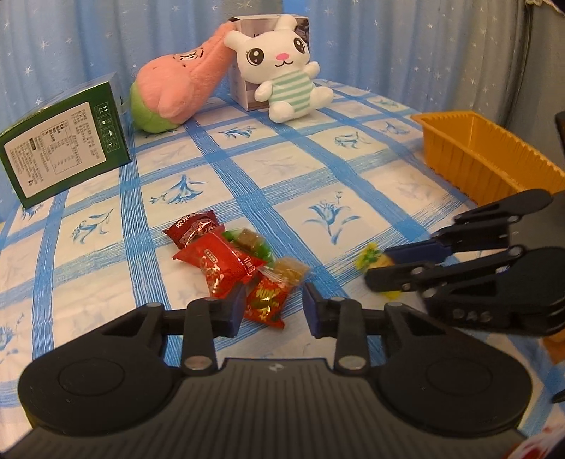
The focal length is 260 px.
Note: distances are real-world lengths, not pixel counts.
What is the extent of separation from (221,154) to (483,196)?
0.341 meters

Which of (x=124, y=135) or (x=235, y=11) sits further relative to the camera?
(x=235, y=11)

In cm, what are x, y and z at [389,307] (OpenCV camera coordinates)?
(4.4, 3.2, 9.2)

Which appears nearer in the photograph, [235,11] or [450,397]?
[450,397]

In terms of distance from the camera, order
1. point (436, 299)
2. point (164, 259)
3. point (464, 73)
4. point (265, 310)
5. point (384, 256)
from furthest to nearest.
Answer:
point (464, 73)
point (164, 259)
point (384, 256)
point (265, 310)
point (436, 299)

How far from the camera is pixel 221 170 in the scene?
0.313 metres

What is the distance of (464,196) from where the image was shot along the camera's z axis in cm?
27.5

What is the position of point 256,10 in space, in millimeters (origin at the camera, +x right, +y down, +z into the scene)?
(-47, -516, 484)

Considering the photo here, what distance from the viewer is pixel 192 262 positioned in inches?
7.75

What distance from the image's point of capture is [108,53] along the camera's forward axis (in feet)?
1.582

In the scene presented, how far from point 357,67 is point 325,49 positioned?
11.8 cm

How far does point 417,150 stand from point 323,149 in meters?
0.153

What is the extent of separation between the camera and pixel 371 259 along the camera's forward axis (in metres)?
0.192

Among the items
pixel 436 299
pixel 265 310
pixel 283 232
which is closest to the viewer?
pixel 436 299

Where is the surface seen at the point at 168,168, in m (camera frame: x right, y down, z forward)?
(-0.140, -0.071, 0.322)

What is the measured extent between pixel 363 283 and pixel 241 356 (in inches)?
4.22

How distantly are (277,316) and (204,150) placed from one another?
0.876ft

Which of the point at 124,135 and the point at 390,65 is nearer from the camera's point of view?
the point at 124,135

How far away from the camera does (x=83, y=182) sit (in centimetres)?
31.2

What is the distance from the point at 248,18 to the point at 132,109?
260 millimetres

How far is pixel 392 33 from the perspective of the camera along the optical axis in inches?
23.78

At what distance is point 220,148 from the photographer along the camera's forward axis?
35.6 centimetres

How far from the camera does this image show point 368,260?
0.192 metres
